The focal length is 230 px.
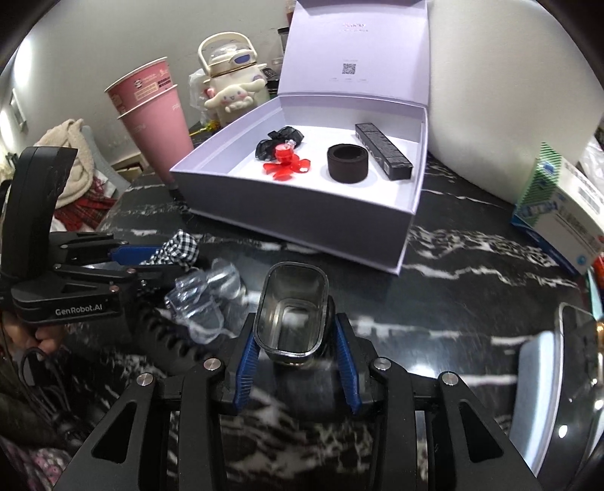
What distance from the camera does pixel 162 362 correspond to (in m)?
0.126

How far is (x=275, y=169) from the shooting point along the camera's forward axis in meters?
0.249

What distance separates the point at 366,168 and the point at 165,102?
240 mm

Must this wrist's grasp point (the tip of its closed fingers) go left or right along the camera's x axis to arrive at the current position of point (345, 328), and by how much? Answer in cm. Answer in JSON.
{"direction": "right", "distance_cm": 2.1}

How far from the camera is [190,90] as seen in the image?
0.332 metres

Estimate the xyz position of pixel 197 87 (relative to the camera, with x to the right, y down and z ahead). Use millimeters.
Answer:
(-188, -321, 322)

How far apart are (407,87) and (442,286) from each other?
0.835ft

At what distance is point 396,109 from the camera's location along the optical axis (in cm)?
23.9

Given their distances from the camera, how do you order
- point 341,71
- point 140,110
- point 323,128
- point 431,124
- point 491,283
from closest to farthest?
point 491,283 < point 140,110 < point 431,124 < point 341,71 < point 323,128

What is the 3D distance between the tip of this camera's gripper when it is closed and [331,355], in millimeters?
31

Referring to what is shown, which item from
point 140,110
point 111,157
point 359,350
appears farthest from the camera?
point 111,157

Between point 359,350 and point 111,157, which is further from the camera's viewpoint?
point 111,157

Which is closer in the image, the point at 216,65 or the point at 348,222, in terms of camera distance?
the point at 348,222

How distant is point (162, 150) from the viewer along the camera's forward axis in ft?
0.755

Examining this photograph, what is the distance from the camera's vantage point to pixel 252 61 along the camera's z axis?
262mm

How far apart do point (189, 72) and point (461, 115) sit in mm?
694

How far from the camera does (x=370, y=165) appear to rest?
0.235m

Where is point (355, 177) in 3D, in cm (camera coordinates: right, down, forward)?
(5.6, -7.8, 21.4)

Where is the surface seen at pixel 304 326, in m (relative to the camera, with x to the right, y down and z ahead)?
(0.004, 0.043, 0.144)

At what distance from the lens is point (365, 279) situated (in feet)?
0.529

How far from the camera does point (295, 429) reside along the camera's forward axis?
108mm

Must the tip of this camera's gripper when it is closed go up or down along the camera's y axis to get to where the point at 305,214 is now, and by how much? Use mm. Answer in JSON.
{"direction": "up", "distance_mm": 66}

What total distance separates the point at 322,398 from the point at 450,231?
0.557 ft

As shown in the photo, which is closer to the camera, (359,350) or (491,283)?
(359,350)

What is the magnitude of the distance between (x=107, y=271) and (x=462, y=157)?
1.140 feet

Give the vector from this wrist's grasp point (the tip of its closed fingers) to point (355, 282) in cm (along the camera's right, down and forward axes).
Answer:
(4.0, -1.9, 3.2)

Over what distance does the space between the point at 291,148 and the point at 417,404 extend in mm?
245
